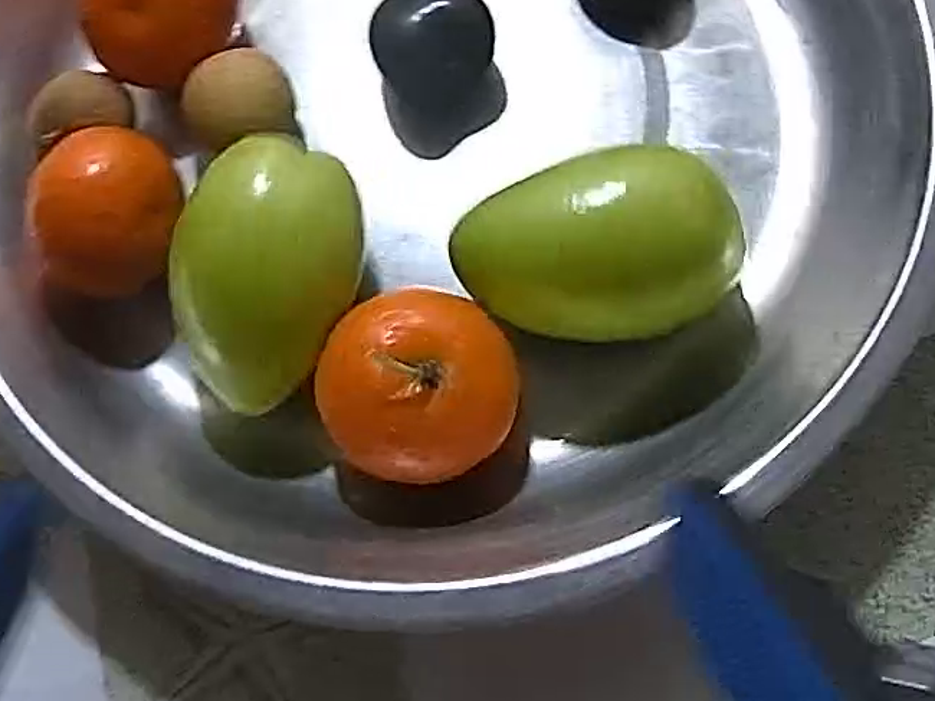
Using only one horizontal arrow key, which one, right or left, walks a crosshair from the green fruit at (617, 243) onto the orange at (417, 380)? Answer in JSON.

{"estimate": "left"}

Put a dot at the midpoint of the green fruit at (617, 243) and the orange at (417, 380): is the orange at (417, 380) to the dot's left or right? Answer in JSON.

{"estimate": "left"}

